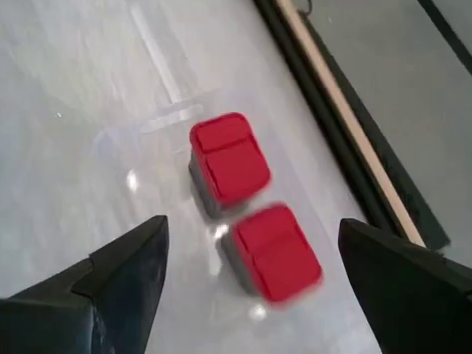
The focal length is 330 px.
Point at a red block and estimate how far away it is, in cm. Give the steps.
Position in the image: (271, 254)
Opposite edges: (250, 217), (293, 296)
Apparent span = √((293 - 250)² + (296 - 217)²) = 90 px
Physical span ≈ 6.2 cm
Depth = focal length · physical span / apparent span = 330 · 6.2 / 90 = 22.7 cm
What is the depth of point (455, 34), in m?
1.453
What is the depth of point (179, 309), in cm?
29.3
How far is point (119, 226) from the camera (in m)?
0.309
